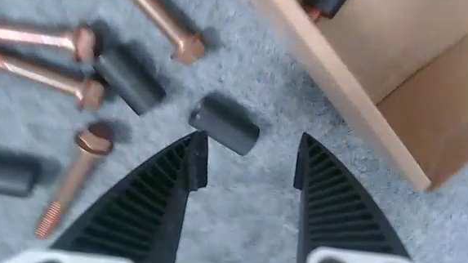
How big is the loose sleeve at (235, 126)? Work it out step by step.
Physical span ~ 3.6 cm
Opposite edges: (199, 104), (257, 140)
Span in pixels = sqrt((257 - 199)**2 + (140 - 104)**2) = 68 px
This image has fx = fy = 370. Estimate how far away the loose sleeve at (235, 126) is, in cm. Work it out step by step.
Depth = focal length * physical span / span in pixels = 370 * 3.6 / 68 = 19.6 cm
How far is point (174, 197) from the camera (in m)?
0.102
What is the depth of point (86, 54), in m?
0.168
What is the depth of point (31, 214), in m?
0.202
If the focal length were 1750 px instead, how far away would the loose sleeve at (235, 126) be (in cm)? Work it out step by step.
Depth = focal length * physical span / span in pixels = 1750 * 3.6 / 68 = 92.6 cm
